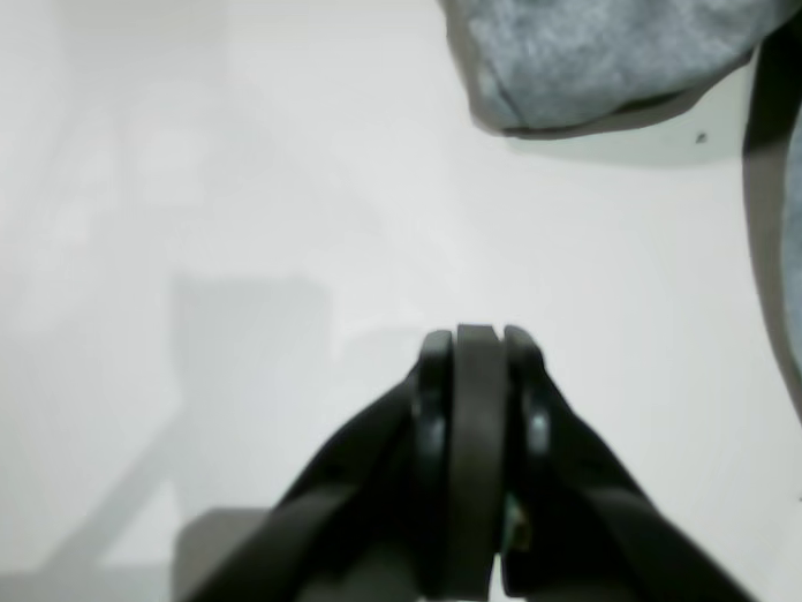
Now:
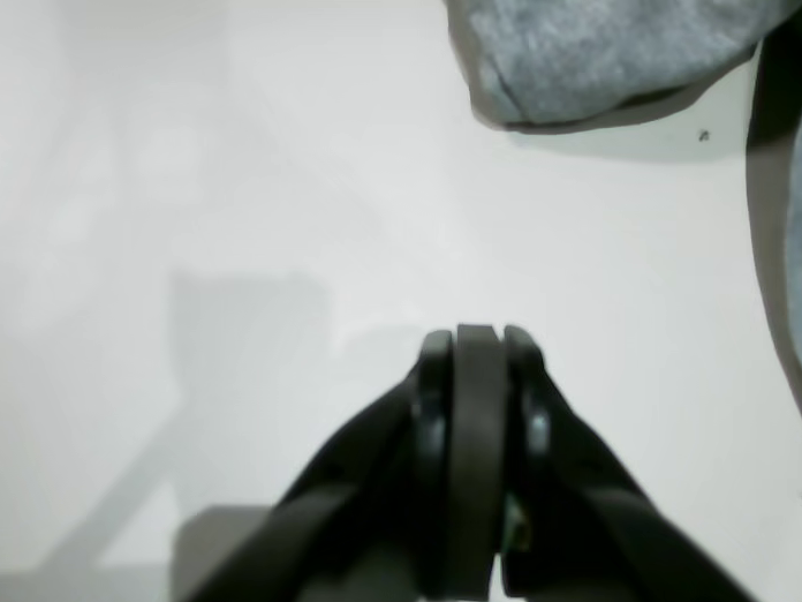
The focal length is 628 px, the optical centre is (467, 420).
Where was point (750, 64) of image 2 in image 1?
[747, 68]
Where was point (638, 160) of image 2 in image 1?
[635, 164]
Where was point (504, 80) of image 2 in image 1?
[502, 85]
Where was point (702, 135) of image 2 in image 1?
[698, 138]
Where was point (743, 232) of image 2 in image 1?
[740, 235]
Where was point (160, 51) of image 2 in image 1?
[161, 57]
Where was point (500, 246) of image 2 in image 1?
[498, 249]
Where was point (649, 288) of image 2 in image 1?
[646, 291]
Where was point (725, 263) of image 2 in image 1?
[722, 265]
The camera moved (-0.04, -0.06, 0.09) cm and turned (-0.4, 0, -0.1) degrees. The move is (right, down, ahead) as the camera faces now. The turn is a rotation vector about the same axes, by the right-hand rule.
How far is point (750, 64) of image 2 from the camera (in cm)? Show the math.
Same point in image 1: (747, 68)
Lens distortion: small
With the camera's turn undone = (747, 68) rotated by (0.4, 0, 0.1) degrees = (749, 63)
Parallax in x = 749 - 750 = -1 px, too small to triangulate
Depth ~ 19.4 cm
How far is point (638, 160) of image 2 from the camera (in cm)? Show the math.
Same point in image 1: (635, 164)
Lens distortion: small
With the camera's turn undone = (635, 164) rotated by (0.4, 0, 0.1) degrees = (636, 159)
Parallax in x = 636 - 638 = -2 px, too small to triangulate
Depth ~ 18.6 cm
